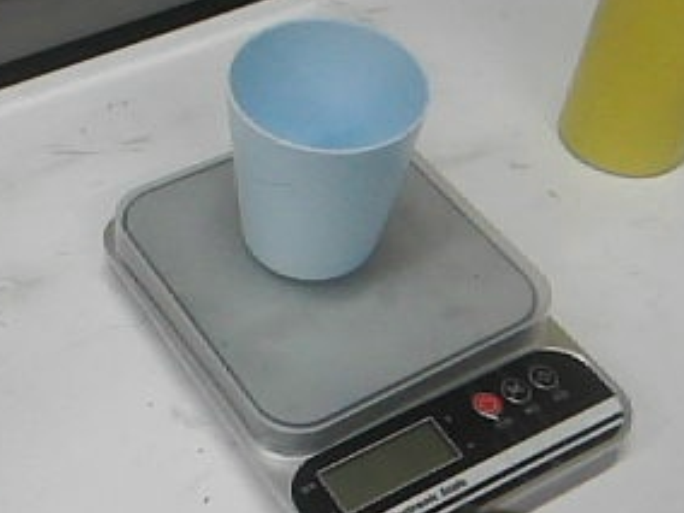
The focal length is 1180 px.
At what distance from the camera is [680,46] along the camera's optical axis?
0.535 meters

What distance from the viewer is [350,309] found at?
0.474 metres

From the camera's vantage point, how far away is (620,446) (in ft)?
1.600

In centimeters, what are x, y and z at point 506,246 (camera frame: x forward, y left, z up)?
(50.8, -6.9, 0.4)

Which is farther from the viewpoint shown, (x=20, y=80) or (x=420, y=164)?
(x=20, y=80)

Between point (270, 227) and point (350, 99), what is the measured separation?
6.1cm

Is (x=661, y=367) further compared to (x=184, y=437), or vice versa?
(x=661, y=367)

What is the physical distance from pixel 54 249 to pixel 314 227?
0.475 feet

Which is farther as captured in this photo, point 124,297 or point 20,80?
point 20,80

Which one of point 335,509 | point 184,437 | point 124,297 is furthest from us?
point 124,297

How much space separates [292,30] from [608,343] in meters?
0.195

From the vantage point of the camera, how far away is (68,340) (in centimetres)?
49.5

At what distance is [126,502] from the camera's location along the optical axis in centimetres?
44.5

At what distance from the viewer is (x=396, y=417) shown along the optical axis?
458 millimetres

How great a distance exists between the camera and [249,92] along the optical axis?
0.453 meters

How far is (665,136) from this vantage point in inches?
22.87

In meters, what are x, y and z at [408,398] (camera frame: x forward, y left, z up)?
(0.459, -0.026, -0.055)

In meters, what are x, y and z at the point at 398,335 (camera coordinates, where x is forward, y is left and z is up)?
(0.468, -0.022, -0.031)

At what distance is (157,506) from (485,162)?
0.253 m

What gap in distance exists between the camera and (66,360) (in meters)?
0.488

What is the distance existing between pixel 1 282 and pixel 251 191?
0.137m

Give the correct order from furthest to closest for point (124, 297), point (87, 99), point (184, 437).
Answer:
point (87, 99) > point (124, 297) > point (184, 437)

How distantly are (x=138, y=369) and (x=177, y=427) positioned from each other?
0.111ft
